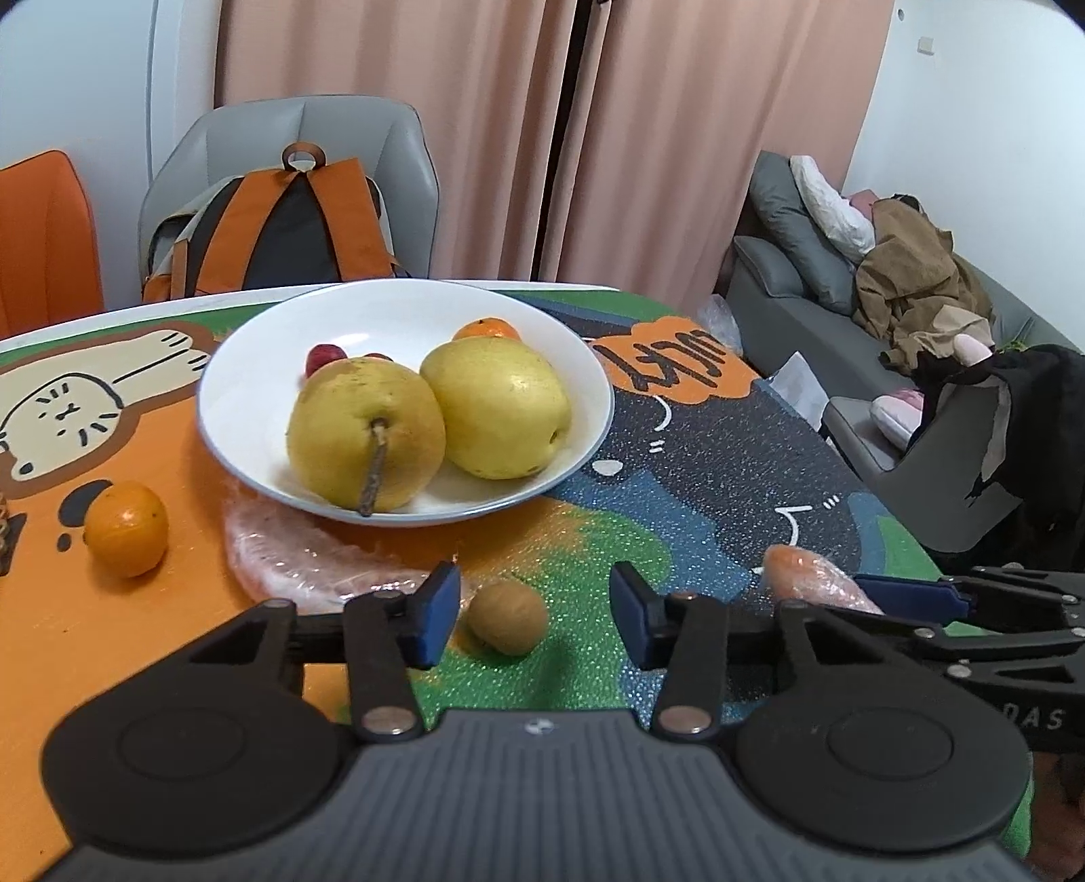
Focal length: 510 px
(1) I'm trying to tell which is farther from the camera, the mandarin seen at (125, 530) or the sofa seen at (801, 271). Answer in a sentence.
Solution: Of the pair the mandarin seen at (125, 530) and the sofa seen at (801, 271), the one farther out is the sofa.
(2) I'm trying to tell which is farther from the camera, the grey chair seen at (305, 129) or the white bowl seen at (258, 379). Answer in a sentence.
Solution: Of the pair the grey chair seen at (305, 129) and the white bowl seen at (258, 379), the one farther out is the grey chair.
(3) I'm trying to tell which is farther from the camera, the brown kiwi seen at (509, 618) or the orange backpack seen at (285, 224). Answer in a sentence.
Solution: Of the pair the brown kiwi seen at (509, 618) and the orange backpack seen at (285, 224), the one farther out is the orange backpack.
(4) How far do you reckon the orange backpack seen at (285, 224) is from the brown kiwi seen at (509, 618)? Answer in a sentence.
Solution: In the real scene, the orange backpack seen at (285, 224) and the brown kiwi seen at (509, 618) are separated by 0.610 m, point to point.
